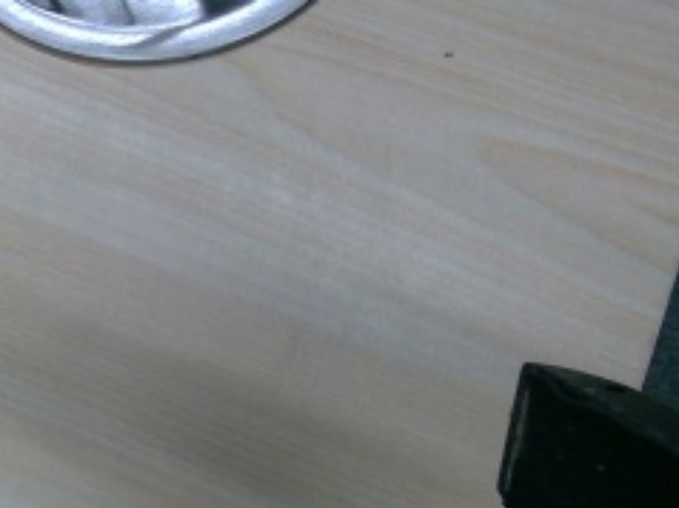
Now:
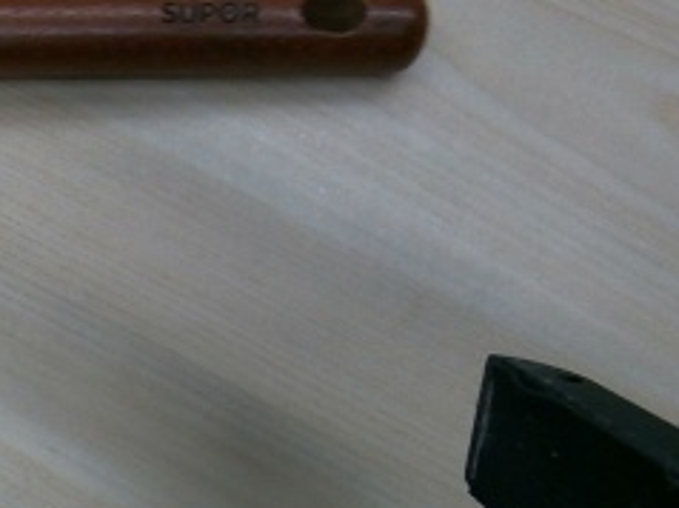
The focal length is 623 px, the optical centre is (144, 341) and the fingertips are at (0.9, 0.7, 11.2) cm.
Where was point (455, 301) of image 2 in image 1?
[328, 331]
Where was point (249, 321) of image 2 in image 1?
[149, 368]
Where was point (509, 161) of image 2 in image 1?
[360, 206]
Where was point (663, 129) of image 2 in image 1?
[491, 169]
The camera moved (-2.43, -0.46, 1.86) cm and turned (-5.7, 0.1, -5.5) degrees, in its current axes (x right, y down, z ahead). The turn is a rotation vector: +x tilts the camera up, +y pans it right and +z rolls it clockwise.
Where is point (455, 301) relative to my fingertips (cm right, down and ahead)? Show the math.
In image 1: (328, 331)
Lens distortion: small
Without the rotation = (328, 331) rotated by (5.7, -0.1, 5.5) degrees = (331, 287)
Parallax in x = 331 − 455 = -124 px
Pixels from centre = 331 − 144 = 187 px
Depth = (focal length × move right − pixels from centre × move ahead) ÷ parallax = (623 × (-2.43) − 187 × 1.86) ÷ (-124) = (-1513.89 − 347.82) ÷ (-124) = -1861.71 ÷ (-124) = 15.0 cm
Right of the camera = (x − centre x) × depth ÷ focal length = (455 − 144) × 15.0 ÷ 623 = 7.5 cm
Down from the camera = (y − centre y) × depth ÷ focal length = (301 − 341) × 15.0 ÷ 623 = -1.0 cm
From the fingertips = (right, down, depth) − fingertips = (7.5, -1.0, 15.0) − (0.9, 0.7, 11.2) = (6.6, -1.7, 3.8) cm
Would closing now pinch that exact spot? no
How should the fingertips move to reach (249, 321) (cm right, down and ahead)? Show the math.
In image 1: (149, 368)
Lens distortion: small
Without the rotation = (149, 368) rotated by (5.7, -0.1, 5.5) degrees = (148, 306)
Parallax in x = 148 − 249 = -101 px
Pixels from centre = 148 − 144 = 4 px
Depth = (focal length × move right − pixels from centre × move ahead) ÷ parallax = (623 × (-2.43) − 4 × 1.86) ÷ (-101) = (-1513.89 − 7.44) ÷ (-101) = -1521.33 ÷ (-101) = 15.1 cm
Right of the camera = (x − centre x) × depth ÷ focal length = (249 − 144) × 15.1 ÷ 623 = 2.5 cm
Down from the camera = (y − centre y) × depth ÷ focal length = (321 − 341) × 15.1 ÷ 623 = -0.5 cm
From the fingertips = (right, down, depth) − fingertips = (2.5, -0.5, 15.1) − (0.9, 0.7, 11.2) = (1.6, -1.2, 3.9) cm
Would closing now pinch that exact spot? no
